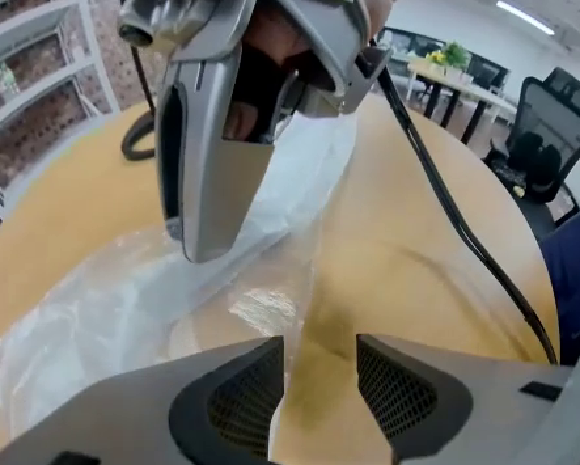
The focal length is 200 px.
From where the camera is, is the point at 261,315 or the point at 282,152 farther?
the point at 282,152

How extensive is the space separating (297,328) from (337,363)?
33 millimetres

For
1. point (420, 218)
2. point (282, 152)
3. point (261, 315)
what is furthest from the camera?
point (282, 152)

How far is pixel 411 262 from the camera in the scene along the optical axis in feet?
0.457

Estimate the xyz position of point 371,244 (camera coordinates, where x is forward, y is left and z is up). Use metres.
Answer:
(0.151, -0.066, -0.010)

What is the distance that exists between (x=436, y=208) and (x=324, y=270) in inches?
5.56

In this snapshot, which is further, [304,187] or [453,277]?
[304,187]

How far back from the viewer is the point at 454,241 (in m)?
0.147

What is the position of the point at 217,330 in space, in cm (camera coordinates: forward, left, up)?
(12.1, 4.9, -6.4)

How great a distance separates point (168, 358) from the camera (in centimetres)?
10.9

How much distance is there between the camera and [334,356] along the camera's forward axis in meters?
0.107

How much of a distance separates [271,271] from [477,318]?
0.166 meters

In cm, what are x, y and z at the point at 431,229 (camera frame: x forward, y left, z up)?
(15.6, -13.1, 0.3)

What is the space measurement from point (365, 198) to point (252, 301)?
138mm

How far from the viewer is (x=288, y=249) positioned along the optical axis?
15.2 centimetres

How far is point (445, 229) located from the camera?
155mm

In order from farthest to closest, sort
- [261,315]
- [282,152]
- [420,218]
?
1. [282,152]
2. [420,218]
3. [261,315]

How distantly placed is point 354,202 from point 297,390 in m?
0.158

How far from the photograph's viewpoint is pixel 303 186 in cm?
19.0

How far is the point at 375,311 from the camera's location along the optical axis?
121 mm

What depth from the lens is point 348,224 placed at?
16.4 centimetres

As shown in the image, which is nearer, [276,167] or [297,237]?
[297,237]

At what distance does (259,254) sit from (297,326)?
5.9cm
